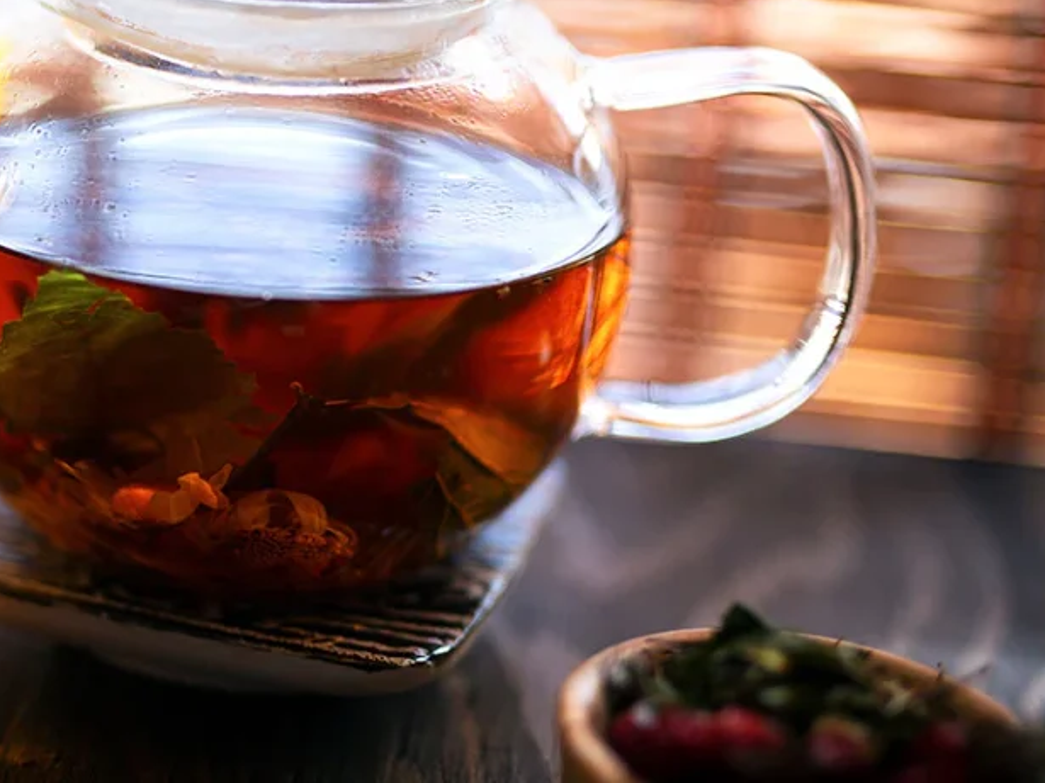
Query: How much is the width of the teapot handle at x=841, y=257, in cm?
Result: 5.8 centimeters.
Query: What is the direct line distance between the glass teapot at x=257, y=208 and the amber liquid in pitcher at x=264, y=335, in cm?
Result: 2.6 centimeters.
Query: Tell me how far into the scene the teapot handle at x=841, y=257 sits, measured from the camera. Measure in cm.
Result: 54.4 centimeters.
